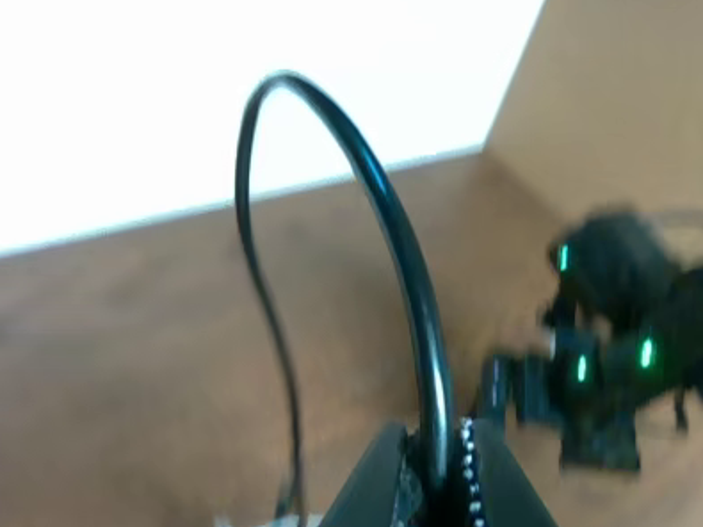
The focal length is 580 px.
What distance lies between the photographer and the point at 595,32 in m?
0.831

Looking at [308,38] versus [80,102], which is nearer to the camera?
[80,102]

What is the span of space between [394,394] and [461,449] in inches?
21.55

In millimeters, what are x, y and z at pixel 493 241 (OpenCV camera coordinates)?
(218, -34, 862)

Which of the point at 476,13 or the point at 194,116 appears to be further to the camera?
the point at 476,13

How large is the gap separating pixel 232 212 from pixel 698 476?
0.651m

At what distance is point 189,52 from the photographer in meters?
0.604

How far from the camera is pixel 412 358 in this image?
0.660 metres

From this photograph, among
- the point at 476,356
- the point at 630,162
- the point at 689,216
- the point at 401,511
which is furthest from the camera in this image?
the point at 630,162

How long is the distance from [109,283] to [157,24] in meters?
0.262

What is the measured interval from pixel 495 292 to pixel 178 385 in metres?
0.418

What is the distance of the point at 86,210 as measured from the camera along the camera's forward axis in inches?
25.95

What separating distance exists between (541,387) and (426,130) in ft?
1.954

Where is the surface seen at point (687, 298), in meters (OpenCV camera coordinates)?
(0.185, 0.020, 0.295)

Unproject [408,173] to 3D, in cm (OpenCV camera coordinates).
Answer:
(9.5, -14.6, 93.4)

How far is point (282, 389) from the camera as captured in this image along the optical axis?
1.946 ft

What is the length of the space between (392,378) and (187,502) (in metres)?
0.234

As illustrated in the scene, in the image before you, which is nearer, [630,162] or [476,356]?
[476,356]

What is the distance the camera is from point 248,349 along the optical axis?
2.025 ft

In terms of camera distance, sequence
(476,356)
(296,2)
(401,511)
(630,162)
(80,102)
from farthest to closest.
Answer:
(630,162) > (476,356) > (296,2) > (80,102) > (401,511)

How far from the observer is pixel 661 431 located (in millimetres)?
668

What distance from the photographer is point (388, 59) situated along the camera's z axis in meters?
0.772

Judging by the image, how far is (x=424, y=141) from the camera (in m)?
0.948
